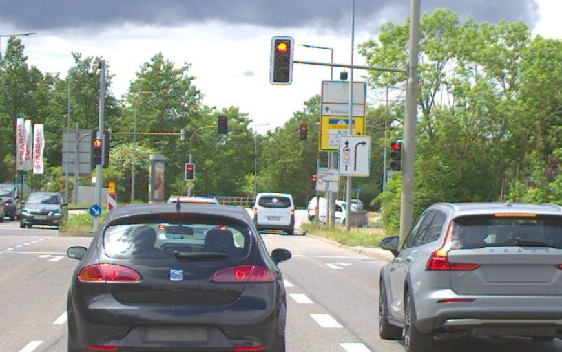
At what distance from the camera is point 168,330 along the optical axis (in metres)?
16.3

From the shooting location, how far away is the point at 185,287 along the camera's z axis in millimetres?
16465

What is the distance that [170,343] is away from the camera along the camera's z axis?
1645cm

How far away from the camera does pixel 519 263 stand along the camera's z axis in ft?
64.6

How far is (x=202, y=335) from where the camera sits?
16462mm

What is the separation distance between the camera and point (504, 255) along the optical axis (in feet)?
64.6

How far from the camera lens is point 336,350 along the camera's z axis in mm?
22485

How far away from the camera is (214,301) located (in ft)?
54.1
